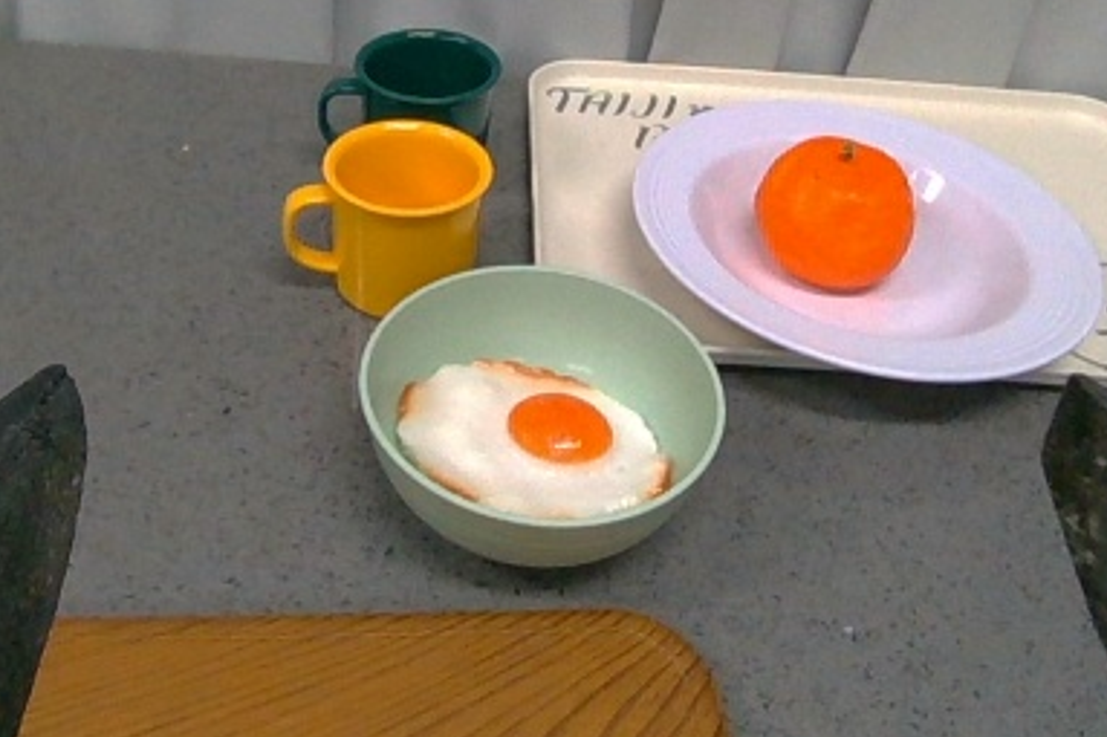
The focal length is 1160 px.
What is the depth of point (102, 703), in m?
0.356
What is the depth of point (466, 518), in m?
0.384
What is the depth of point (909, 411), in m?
0.505
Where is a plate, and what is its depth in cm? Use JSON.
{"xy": [992, 296], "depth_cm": 56.7}
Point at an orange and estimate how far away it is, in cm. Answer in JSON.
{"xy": [833, 203], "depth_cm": 54.1}
